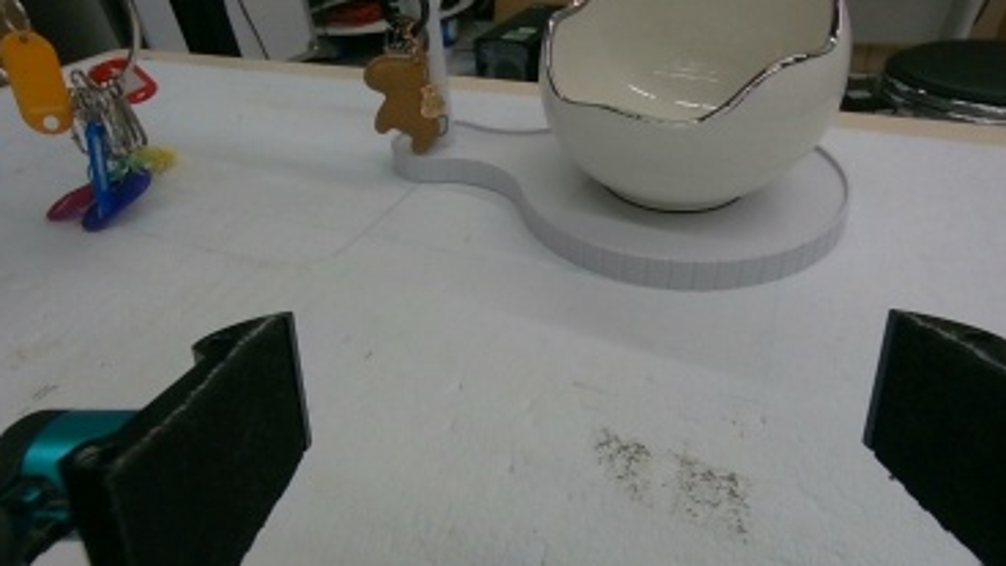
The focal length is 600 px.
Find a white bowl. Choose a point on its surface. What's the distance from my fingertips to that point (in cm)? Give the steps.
Where the fingertips would meet: pixel (568, 345), depth: about 11.2 cm
White bowl: pixel (698, 69), depth: about 30.8 cm
Ahead = object depth - fingertip depth = 30.8 - 11.2 = 19.6 cm
Right of the fingertips: about 8.3 cm
Down from the fingertips: about -13.2 cm
Straight-line distance = sqrt(ahead^2 + right^2 + down^2) = sqrt(19.6^2 + 8.3^2 + (-13.2)^2) = 25.0 cm
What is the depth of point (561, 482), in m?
0.189
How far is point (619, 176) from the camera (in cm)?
26.1
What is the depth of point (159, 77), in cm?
53.2
